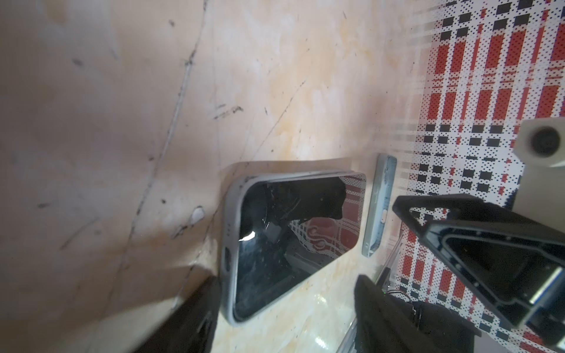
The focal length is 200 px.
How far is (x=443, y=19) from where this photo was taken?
531mm

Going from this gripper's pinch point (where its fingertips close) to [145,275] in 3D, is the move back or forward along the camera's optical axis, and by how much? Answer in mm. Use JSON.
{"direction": "back", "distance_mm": 21}

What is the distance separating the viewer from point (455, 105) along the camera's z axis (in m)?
0.54

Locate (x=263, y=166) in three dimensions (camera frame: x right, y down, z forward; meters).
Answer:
(-0.013, -0.004, 0.110)

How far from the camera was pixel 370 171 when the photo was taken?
268 mm

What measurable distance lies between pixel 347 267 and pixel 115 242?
251mm

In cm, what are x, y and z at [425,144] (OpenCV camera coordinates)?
(41.0, -8.2, 58.8)

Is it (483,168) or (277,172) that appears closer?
(277,172)

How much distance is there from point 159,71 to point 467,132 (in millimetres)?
700

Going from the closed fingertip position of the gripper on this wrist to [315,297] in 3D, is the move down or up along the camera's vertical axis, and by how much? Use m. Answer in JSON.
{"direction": "down", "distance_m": 0.061}

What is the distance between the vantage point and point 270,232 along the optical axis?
4.25 inches

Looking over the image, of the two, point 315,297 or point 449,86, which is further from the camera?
point 449,86

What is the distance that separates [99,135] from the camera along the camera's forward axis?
0.06m

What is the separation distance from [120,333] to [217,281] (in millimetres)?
36

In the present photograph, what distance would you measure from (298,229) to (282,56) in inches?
3.75

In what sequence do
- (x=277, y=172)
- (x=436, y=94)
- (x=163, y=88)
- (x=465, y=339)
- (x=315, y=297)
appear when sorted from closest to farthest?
(x=163, y=88) → (x=277, y=172) → (x=315, y=297) → (x=465, y=339) → (x=436, y=94)

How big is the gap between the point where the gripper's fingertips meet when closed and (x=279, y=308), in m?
0.07

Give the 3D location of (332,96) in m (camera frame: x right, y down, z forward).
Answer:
(0.036, -0.058, 0.157)

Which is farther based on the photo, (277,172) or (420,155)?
(420,155)

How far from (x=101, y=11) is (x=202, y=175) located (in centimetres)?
5.4

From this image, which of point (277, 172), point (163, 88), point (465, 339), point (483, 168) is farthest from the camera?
point (483, 168)

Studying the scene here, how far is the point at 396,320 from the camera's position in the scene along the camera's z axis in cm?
6.6

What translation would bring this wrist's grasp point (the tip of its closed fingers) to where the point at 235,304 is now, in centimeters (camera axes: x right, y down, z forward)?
(-2.4, 0.9, 0.4)

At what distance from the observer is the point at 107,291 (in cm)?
6.5

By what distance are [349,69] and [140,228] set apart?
0.587ft

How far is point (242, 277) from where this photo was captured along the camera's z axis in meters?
0.10

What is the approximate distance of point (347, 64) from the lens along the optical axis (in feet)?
0.55
